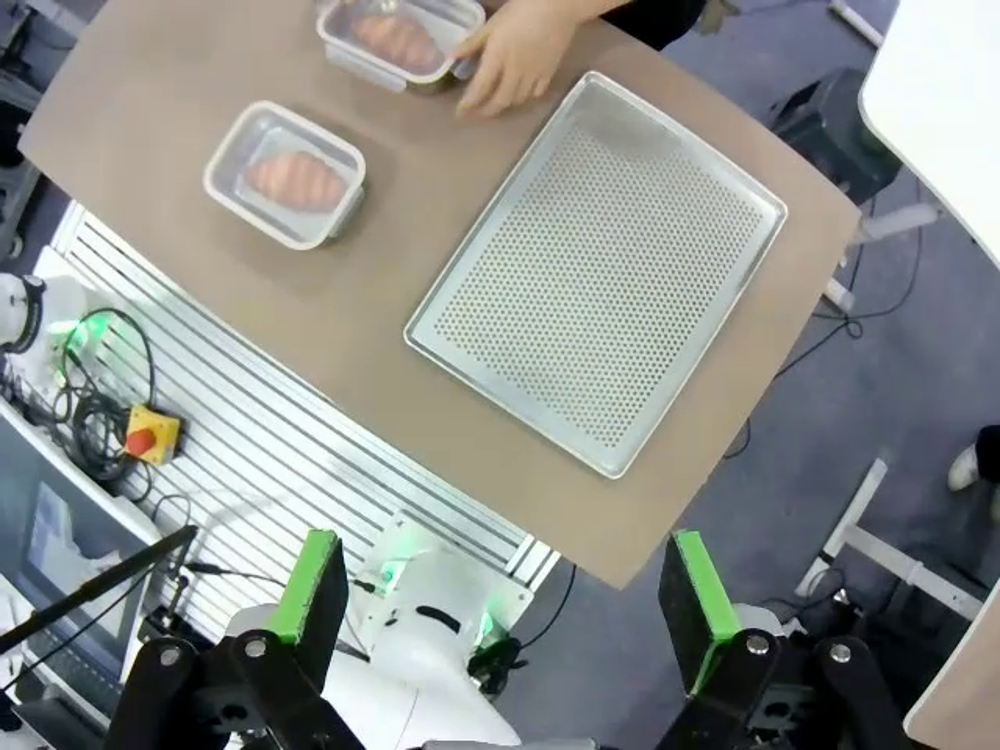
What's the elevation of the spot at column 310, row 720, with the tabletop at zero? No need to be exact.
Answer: The spot at column 310, row 720 is 585 mm above the tabletop.
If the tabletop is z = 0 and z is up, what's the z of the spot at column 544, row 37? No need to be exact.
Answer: The spot at column 544, row 37 is 104 mm above the tabletop.
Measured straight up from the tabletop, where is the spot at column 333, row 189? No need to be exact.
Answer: Relative to the tabletop, the height of the spot at column 333, row 189 is 20 mm.
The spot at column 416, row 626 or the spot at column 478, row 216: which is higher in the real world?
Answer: Of the spot at column 416, row 626 and the spot at column 478, row 216, the spot at column 416, row 626 is higher.
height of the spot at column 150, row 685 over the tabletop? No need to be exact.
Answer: Measured up from the tabletop, the spot at column 150, row 685 is at 586 mm.
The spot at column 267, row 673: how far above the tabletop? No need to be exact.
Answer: Relative to the tabletop, the height of the spot at column 267, row 673 is 577 mm.
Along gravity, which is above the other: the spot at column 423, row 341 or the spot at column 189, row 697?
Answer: The one that's higher is the spot at column 189, row 697.
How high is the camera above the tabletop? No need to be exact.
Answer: The lens's height over the tabletop is 657 mm.
